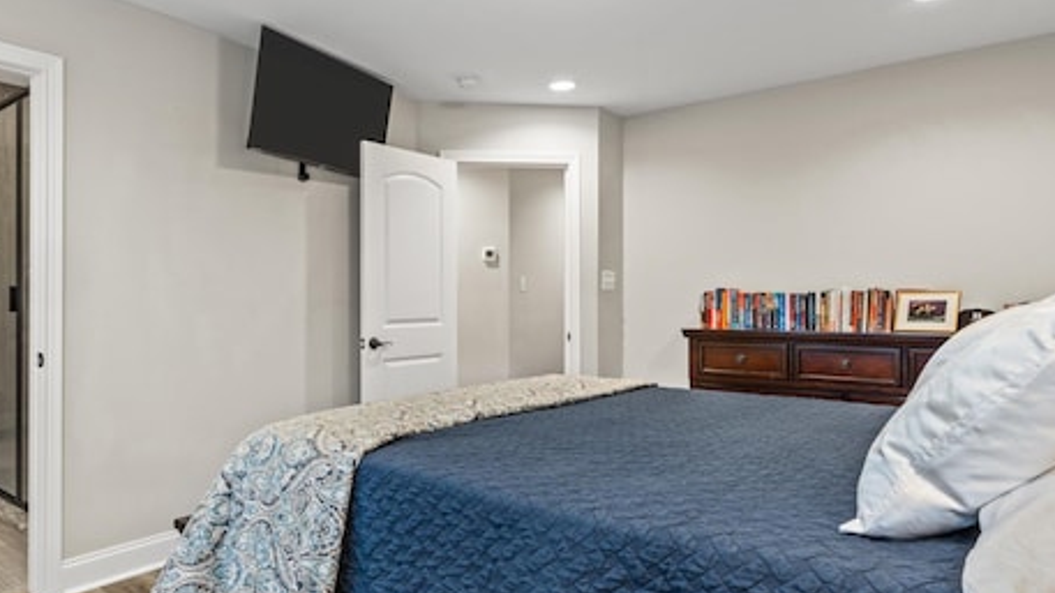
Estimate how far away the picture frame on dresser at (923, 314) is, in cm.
353.3
